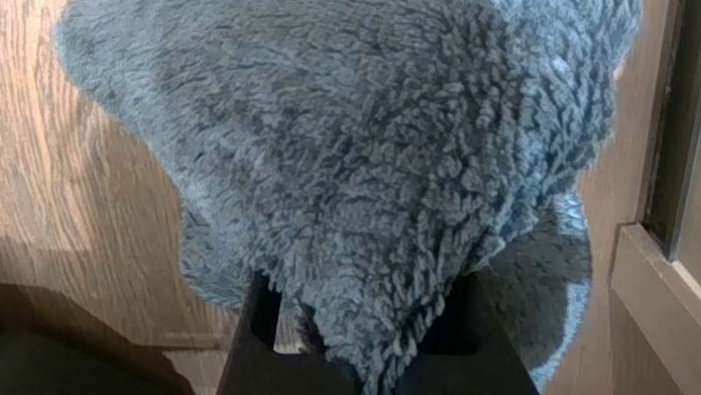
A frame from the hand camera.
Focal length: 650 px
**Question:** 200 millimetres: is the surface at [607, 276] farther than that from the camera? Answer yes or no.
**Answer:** Yes

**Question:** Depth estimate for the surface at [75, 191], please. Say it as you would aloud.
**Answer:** Four hundred ninety-two millimetres

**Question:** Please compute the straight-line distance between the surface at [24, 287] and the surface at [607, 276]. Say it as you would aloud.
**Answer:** Four hundred seventy-three millimetres

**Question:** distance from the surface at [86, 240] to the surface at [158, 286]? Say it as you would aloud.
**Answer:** Seventy millimetres

